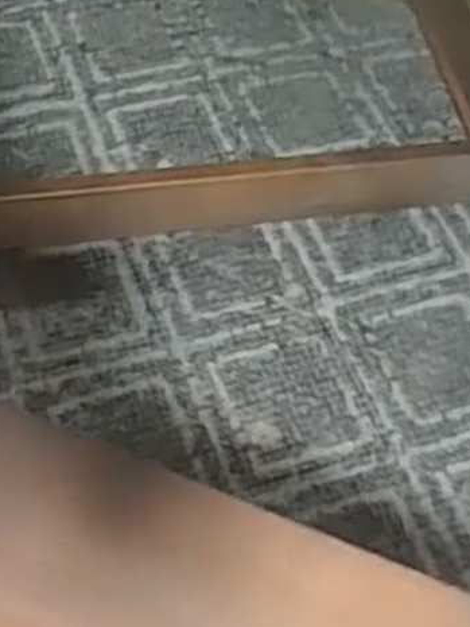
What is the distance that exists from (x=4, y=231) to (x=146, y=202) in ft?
0.322

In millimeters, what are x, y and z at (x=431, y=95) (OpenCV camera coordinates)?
(160, -179, 844)

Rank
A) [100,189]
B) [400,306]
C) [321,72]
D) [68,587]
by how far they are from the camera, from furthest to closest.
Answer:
[321,72] > [400,306] > [100,189] > [68,587]

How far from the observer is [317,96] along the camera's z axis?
0.826 m

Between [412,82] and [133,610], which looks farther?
[412,82]

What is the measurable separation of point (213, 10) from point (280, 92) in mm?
103

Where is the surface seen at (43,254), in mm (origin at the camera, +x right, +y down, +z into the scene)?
(-135, -42, 720)

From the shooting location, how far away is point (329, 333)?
2.382ft

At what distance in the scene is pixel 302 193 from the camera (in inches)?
27.95

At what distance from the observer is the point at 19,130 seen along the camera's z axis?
0.779 meters

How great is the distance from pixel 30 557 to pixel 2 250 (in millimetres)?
451

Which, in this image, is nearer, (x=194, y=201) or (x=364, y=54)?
(x=194, y=201)

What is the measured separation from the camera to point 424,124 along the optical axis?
83.3 centimetres

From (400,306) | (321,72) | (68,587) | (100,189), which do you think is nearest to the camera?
(68,587)

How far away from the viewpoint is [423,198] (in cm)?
76.2

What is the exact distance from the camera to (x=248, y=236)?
0.752 m

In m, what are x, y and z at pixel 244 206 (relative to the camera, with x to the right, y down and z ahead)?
(0.006, -0.074, 0.713)

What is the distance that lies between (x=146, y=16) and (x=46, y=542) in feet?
2.133

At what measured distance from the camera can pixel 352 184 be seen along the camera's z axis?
0.712 m

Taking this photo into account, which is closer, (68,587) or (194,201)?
(68,587)

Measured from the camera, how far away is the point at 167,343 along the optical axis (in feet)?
2.320

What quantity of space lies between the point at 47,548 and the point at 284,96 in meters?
0.606

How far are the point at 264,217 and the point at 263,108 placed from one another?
0.126 m
